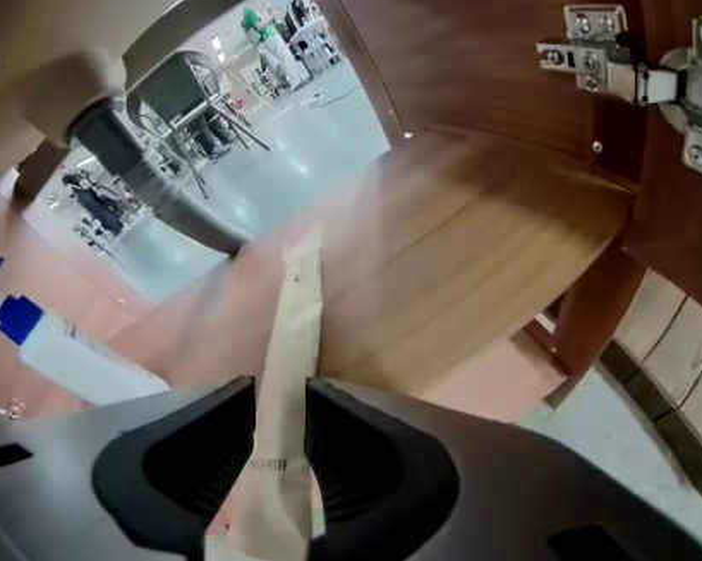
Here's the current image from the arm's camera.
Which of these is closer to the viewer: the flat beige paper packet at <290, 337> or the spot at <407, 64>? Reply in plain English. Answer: The nearer to the camera, of the flat beige paper packet at <290, 337> and the spot at <407, 64>, is the flat beige paper packet at <290, 337>.
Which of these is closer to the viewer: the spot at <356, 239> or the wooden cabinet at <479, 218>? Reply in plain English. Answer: The nearer to the camera, of the spot at <356, 239> and the wooden cabinet at <479, 218>, is the wooden cabinet at <479, 218>.
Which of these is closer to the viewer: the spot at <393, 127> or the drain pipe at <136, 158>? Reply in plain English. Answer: The nearer to the camera, of the spot at <393, 127> and the drain pipe at <136, 158>, is the drain pipe at <136, 158>.
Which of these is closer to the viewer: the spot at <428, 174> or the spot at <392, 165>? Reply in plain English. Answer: The nearer to the camera, of the spot at <428, 174> and the spot at <392, 165>, is the spot at <428, 174>.
